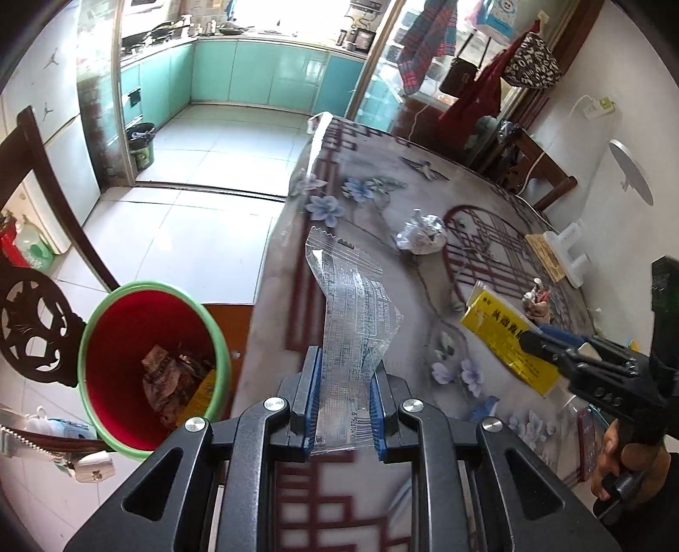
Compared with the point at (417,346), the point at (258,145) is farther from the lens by 137.7 centimeters.
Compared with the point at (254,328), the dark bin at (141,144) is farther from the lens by 84.5 centimeters.
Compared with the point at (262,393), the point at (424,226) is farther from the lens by 12.7 centimeters.
